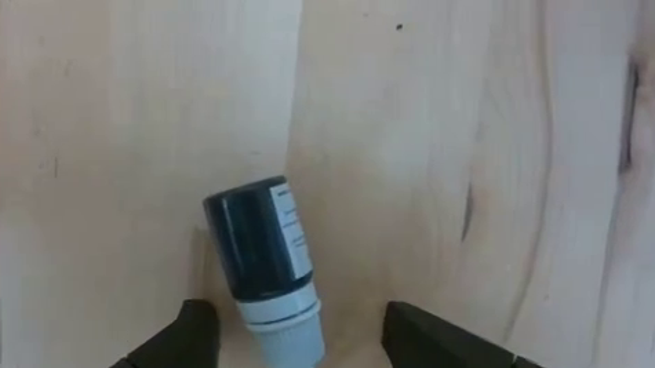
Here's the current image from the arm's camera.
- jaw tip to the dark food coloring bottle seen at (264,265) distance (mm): 24
